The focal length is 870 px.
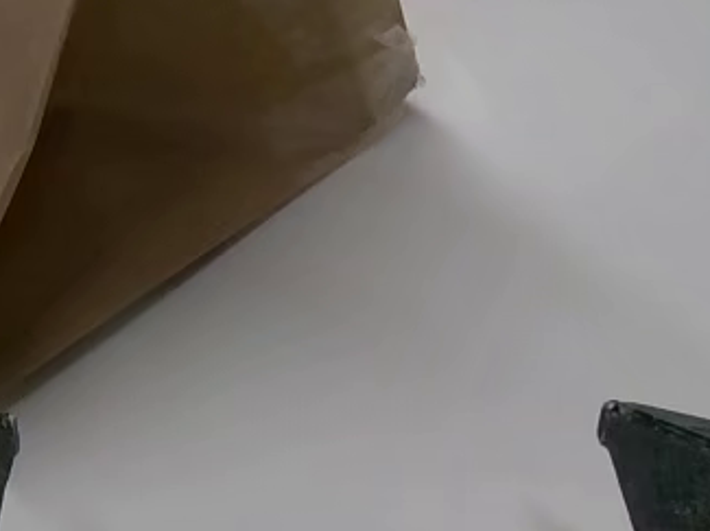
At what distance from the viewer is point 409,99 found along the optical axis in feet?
0.707

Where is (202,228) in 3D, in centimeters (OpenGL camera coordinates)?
(-3.2, 0.8, -17.9)

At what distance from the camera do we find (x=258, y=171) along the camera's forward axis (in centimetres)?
18.9

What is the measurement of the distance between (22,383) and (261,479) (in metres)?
0.048

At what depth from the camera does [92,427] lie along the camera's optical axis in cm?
14.6

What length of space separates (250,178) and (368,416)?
0.204 feet

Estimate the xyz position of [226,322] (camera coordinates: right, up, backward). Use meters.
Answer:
(-0.025, -0.011, -0.165)

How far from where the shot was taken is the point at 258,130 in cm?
18.9

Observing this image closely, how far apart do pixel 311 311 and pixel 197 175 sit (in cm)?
4.0

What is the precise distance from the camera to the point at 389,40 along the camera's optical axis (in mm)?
198

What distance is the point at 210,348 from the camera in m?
0.161

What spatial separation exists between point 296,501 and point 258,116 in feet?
0.280

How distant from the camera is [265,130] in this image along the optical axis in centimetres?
18.9

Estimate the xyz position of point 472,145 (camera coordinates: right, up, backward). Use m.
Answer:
(0.026, 0.027, -0.207)

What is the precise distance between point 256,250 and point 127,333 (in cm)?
3.3

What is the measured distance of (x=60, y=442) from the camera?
14.3 centimetres

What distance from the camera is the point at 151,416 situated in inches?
5.87
